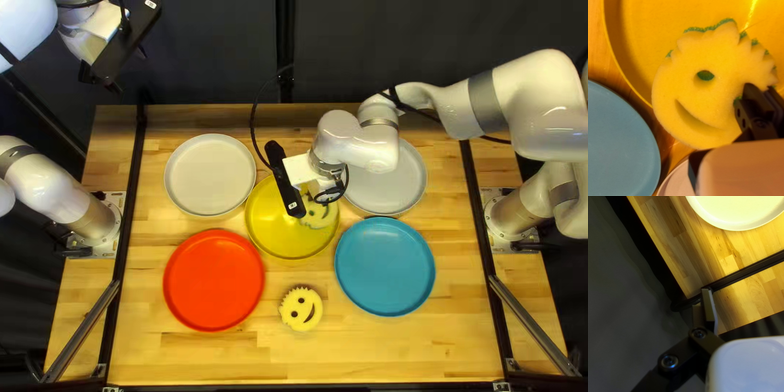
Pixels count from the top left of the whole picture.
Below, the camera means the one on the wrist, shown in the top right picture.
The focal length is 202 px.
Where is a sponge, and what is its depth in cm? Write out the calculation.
Pixel: (711, 91)
Edge pixels: (673, 136), (743, 37)
Size in pixels = sqrt((743 - 673)^2 + (136 - 37)^2) = 121 px
Real size: about 9.1 cm
Depth = focal length * real size / size in pixels = 202 * 9.1 / 121 = 15.2 cm
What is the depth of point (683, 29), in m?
0.21
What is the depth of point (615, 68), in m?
0.24
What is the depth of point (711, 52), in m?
0.14
